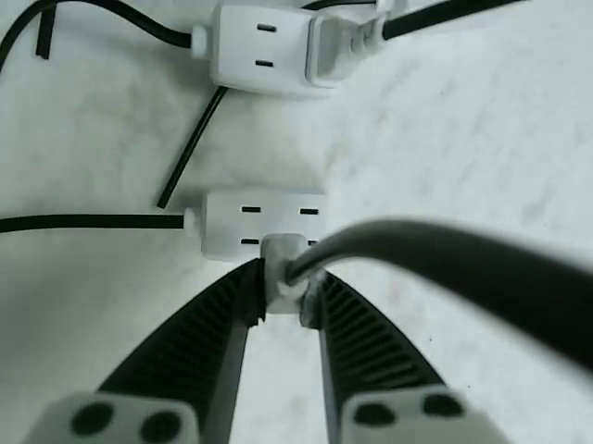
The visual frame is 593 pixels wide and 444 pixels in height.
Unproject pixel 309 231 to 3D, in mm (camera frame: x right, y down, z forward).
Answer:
(2, 4, 177)

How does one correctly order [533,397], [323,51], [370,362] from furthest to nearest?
1. [533,397]
2. [323,51]
3. [370,362]

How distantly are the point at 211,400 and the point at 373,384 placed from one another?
0.108ft

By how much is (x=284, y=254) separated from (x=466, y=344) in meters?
0.104

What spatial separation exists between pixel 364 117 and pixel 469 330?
10.4 cm

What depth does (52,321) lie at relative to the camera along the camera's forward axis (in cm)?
16.6

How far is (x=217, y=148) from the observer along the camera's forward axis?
173 millimetres

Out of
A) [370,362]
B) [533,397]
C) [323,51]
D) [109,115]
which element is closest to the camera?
[370,362]

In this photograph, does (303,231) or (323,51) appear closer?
(323,51)

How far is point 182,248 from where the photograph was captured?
17.2cm

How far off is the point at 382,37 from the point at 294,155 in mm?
68

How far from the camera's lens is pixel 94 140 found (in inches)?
6.60

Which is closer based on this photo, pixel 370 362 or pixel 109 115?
pixel 370 362

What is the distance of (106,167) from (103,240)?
0.029m

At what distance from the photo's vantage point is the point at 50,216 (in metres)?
0.165

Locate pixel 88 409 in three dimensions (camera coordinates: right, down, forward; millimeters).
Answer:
(-38, 33, 74)

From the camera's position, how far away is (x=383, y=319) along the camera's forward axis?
0.357 feet

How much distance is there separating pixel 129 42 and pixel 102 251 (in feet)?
0.279

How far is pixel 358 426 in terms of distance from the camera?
73mm

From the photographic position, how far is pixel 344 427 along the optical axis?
74mm

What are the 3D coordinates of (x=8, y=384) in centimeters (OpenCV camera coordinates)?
(-11.7, 6.4, 16.4)

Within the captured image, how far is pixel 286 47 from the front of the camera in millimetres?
148

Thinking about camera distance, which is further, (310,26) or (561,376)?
(561,376)
